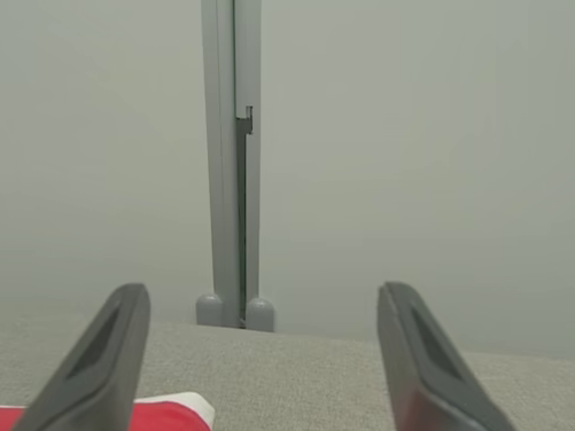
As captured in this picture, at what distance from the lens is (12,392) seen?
1.130ft

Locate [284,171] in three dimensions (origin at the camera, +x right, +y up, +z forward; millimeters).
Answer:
(-5, 54, 711)

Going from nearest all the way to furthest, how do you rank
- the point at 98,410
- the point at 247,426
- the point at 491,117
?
the point at 98,410 < the point at 247,426 < the point at 491,117

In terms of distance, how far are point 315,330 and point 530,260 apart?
0.28 meters

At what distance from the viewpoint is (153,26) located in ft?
2.23

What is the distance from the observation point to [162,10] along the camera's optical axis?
2.203 ft

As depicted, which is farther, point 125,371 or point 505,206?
point 505,206

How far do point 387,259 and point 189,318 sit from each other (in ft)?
0.95

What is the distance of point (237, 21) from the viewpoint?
2.189ft

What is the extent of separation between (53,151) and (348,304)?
0.44 meters

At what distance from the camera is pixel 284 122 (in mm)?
693

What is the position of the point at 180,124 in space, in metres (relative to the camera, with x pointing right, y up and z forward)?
(-0.134, 0.113, 0.710)

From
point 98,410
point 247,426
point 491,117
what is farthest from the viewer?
point 491,117

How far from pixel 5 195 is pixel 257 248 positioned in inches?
14.24

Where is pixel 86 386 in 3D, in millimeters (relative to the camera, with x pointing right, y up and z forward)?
(-28, -24, 76)

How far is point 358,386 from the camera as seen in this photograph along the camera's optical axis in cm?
37.4

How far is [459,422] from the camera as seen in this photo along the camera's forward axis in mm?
78

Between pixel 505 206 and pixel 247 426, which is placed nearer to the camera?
pixel 247 426

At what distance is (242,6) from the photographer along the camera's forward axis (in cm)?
66.0

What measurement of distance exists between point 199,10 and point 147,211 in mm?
262

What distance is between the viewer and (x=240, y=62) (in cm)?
68.0

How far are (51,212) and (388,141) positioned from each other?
0.46m

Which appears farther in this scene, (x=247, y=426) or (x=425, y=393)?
(x=247, y=426)
